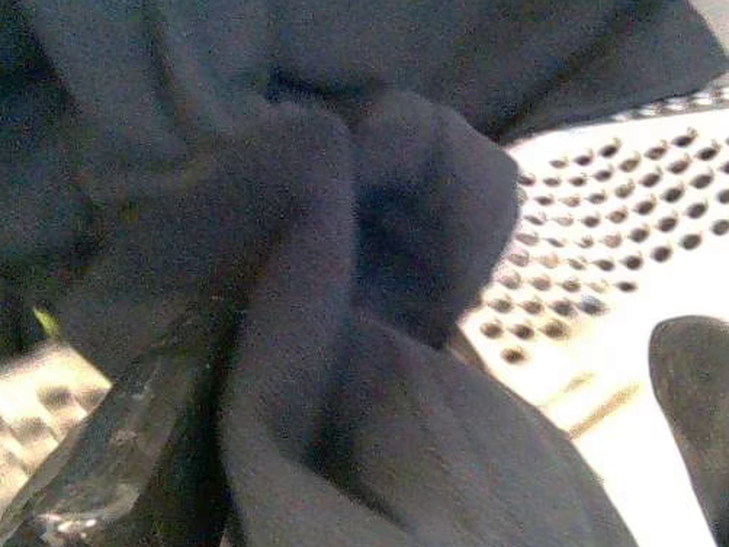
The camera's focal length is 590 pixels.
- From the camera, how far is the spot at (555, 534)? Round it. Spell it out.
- Seven centimetres
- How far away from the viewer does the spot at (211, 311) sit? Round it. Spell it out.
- Eight centimetres
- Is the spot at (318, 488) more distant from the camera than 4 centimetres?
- Yes
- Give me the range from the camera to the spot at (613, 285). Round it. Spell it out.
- Fifteen centimetres
